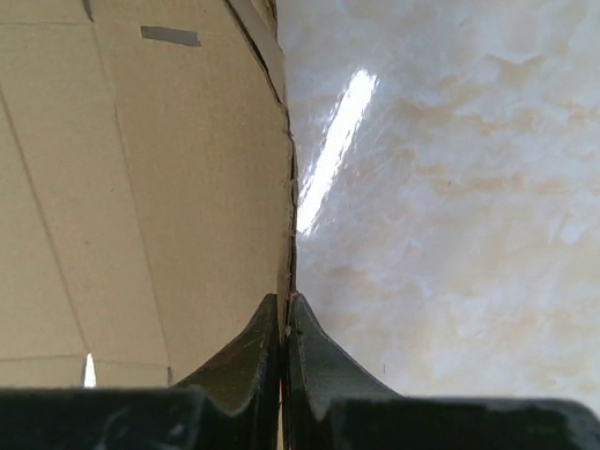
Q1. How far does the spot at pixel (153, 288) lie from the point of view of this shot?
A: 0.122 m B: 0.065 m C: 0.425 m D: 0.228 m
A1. D

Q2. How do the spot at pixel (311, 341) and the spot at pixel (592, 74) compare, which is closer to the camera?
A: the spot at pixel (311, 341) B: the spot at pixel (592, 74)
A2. A

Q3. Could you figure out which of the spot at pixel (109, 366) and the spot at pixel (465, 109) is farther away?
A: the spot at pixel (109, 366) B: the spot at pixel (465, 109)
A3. A

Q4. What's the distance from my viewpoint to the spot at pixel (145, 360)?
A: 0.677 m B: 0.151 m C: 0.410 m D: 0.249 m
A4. D

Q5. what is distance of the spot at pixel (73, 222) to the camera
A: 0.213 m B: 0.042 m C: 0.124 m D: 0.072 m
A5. A

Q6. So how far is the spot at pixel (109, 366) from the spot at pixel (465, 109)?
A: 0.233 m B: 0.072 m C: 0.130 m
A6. A

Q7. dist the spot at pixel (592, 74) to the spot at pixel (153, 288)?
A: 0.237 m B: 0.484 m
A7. A

